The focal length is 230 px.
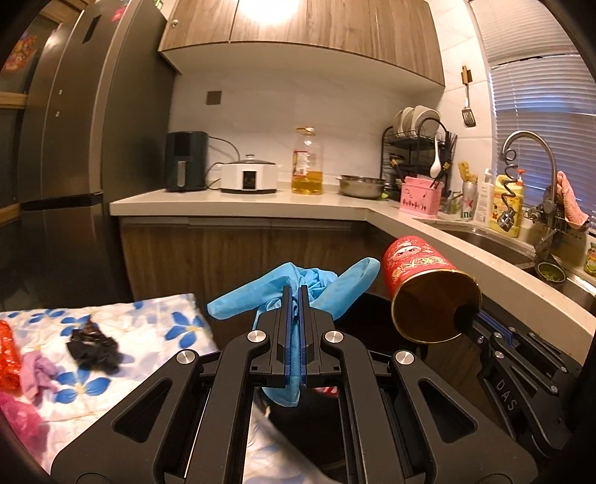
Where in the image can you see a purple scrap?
(37,372)

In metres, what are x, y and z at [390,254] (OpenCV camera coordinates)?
(0.077, 0.014, 0.173)

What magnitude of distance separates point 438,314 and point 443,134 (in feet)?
3.903

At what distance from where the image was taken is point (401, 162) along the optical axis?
1184mm

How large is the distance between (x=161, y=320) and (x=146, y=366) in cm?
12.3

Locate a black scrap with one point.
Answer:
(93, 344)

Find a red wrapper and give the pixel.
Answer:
[7, 357]

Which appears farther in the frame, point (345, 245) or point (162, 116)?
point (162, 116)

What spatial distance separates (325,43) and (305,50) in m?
0.105

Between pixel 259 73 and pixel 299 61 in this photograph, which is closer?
pixel 299 61

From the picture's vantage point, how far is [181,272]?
2.539 ft

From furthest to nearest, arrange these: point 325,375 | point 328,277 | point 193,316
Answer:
point 193,316 → point 328,277 → point 325,375

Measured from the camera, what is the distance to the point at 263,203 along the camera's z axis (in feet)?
2.413

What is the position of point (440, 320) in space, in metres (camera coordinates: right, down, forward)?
(0.115, 0.066, 0.144)

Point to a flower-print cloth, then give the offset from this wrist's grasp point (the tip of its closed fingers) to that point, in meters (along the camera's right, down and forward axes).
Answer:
[148, 319], offset (-0.281, 0.125, 0.217)

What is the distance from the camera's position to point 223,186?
977 mm

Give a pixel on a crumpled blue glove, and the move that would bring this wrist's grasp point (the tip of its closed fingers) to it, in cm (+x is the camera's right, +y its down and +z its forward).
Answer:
[238,302], offset (-3.3, 0.3, -0.4)

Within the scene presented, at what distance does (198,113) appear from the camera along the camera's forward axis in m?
1.090

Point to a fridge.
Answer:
(67,148)

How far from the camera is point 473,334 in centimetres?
10.9

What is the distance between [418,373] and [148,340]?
396mm

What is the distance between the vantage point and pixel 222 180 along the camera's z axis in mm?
975

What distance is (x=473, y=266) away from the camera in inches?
11.90
